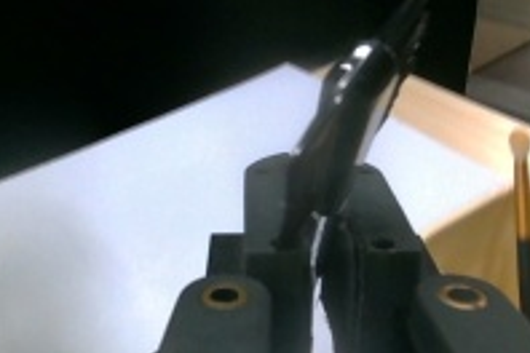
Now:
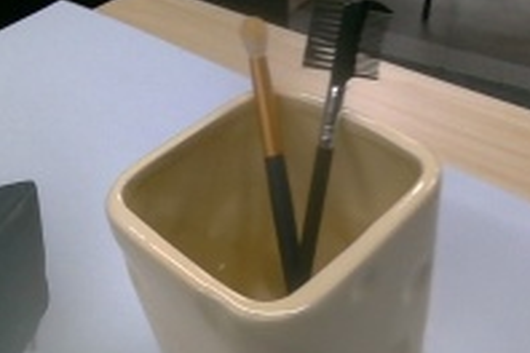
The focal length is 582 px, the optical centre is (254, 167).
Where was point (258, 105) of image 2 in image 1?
[517, 198]
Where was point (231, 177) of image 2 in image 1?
[482, 249]
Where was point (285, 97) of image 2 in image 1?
out of view
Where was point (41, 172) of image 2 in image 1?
hidden
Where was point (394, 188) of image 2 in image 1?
out of view
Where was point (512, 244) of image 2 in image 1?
out of view
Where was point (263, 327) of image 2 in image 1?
out of view
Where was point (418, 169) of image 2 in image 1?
out of view
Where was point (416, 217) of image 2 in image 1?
out of view
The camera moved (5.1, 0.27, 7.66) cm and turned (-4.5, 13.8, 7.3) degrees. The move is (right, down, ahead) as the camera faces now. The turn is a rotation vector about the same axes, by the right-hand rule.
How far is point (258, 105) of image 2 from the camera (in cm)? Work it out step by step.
In image 1: (517, 198)
Lens distortion: small
Without the rotation = (517, 198) rotated by (4.5, -13.8, -7.3) degrees = (361, 129)
Shift in x = 361 - 258 = 103 px
Pixels from centre = 361 - 254 = 107 px
Depth = (focal length * move right - pixels from centre * move ahead) / shift = (582 * 5.1 - 107 * 7.66) / 103 = (2968.2 - 819.62) / 103 = 2148.58 / 103 = 20.9 cm
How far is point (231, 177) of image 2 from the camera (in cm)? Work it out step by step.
In image 1: (482, 249)
Lens distortion: small
Without the rotation = (482, 249) rotated by (4.5, -13.8, -7.3) degrees = (336, 180)
Shift in x = 336 - 231 = 105 px
Pixels from centre = 336 - 254 = 82 px
Depth = (focal length * move right - pixels from centre * move ahead) / shift = (582 * 5.1 - 82 * 7.66) / 105 = (2968.2 - 628.12) / 105 = 2340.08 / 105 = 22.3 cm
